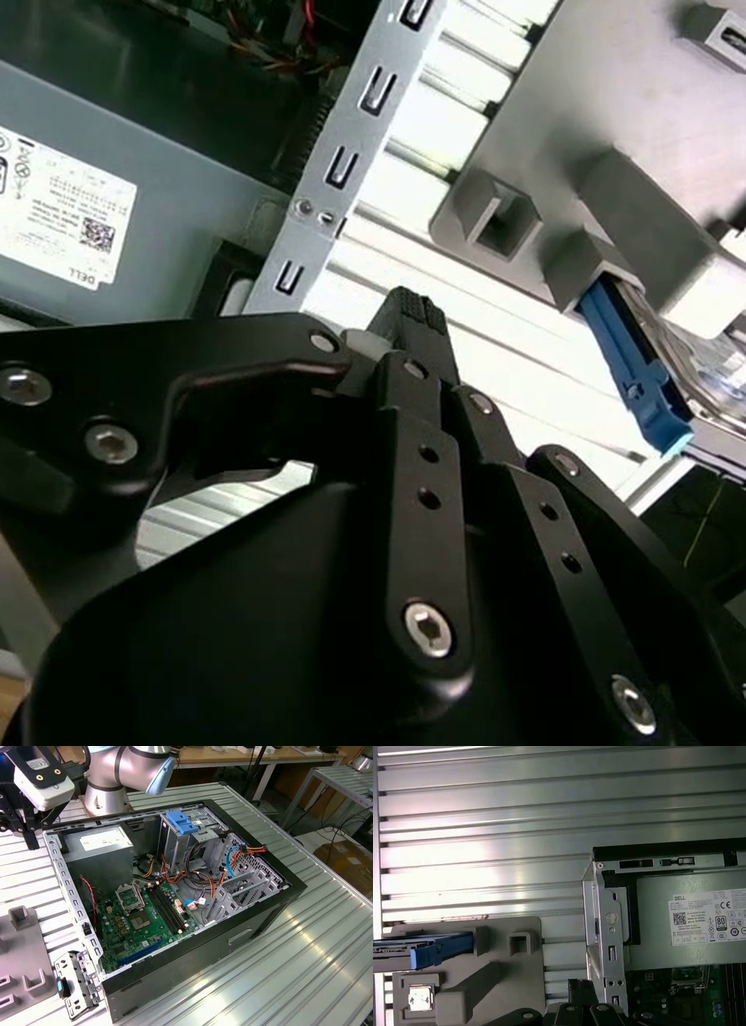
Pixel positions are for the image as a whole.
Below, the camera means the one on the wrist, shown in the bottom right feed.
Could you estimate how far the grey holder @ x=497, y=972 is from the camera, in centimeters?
approx. 35.2 cm
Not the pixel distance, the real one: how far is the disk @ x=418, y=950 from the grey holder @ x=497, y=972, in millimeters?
approx. 160 mm
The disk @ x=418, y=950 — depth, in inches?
approx. 8.3 in
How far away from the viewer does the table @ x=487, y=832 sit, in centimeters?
approx. 38.4 cm
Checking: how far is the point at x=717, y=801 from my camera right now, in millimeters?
approx. 375 mm
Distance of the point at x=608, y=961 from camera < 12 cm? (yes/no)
no
